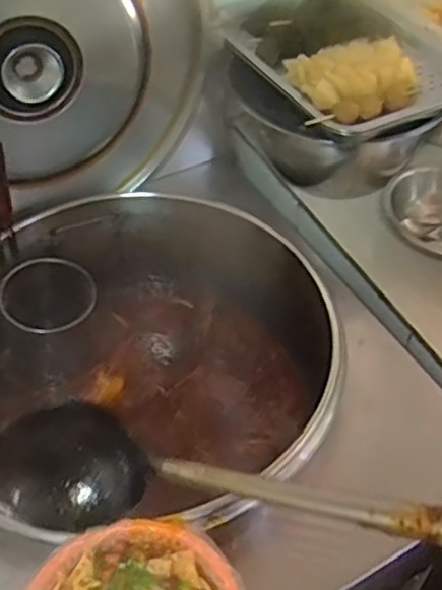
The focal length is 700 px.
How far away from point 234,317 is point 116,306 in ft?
0.567

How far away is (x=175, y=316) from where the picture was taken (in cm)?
103.4

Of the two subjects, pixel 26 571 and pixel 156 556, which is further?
pixel 26 571

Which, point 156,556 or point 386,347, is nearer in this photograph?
point 156,556

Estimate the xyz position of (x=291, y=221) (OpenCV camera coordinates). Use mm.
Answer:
(104, -109, 1015)

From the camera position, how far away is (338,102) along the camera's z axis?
83.6 cm

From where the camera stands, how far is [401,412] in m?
0.787

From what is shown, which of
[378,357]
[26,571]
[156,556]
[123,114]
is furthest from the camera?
[123,114]

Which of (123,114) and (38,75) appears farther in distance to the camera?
(123,114)

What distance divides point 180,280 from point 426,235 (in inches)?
14.14

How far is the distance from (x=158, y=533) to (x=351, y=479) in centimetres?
25.8

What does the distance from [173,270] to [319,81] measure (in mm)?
345

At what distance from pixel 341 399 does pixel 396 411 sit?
6.2cm

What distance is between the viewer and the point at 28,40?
0.792m

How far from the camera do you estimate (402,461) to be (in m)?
0.773

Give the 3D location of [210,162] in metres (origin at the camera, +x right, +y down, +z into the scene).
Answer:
(-0.015, -0.213, 1.105)

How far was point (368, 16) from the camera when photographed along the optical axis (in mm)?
979

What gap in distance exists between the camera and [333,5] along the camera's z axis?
3.176 feet

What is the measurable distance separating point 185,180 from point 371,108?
366 mm

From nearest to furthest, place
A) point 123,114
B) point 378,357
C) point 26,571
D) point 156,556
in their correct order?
point 156,556 < point 26,571 < point 378,357 < point 123,114

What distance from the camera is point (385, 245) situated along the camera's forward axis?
947mm

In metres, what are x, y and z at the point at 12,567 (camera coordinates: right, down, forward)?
(-0.196, 0.256, 0.683)

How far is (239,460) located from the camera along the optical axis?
0.884 meters
